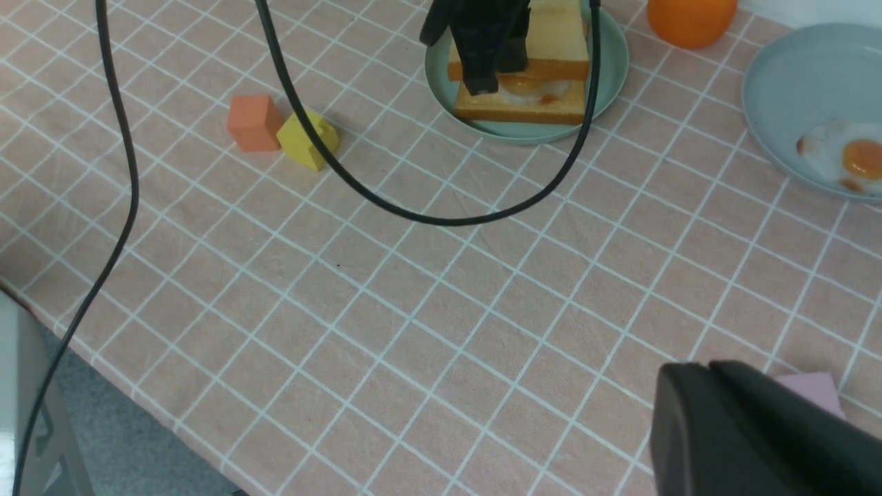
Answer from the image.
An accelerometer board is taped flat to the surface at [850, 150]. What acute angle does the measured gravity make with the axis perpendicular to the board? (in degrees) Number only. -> 7
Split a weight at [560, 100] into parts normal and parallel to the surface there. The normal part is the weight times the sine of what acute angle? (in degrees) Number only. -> 85
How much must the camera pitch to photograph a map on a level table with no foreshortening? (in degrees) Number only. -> 28
